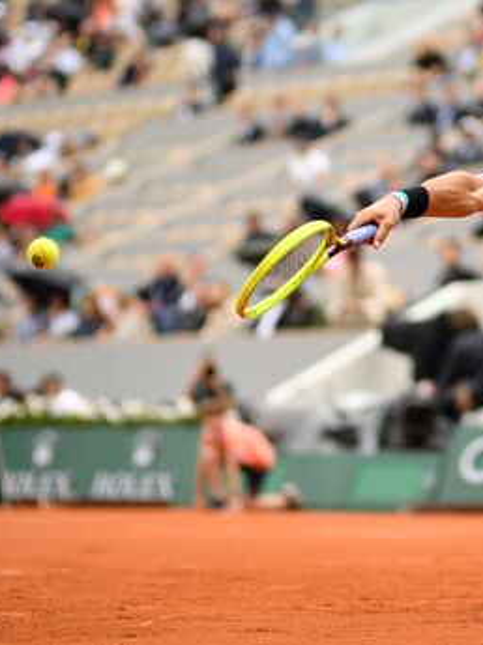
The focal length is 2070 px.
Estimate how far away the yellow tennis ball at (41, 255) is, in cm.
923.4
